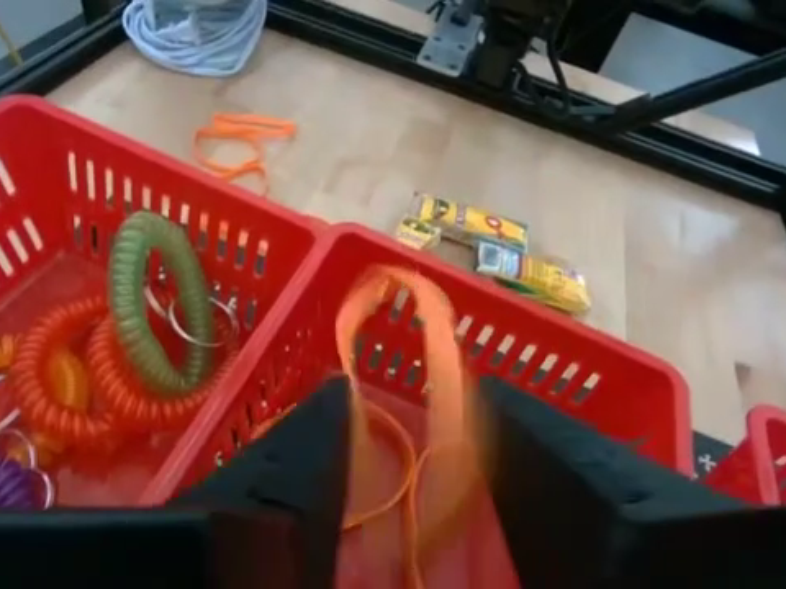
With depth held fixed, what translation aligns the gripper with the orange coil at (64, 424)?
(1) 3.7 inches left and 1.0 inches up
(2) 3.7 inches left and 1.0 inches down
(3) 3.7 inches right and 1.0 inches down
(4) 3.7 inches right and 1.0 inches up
2

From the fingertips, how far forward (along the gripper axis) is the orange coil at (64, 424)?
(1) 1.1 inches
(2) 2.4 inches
1

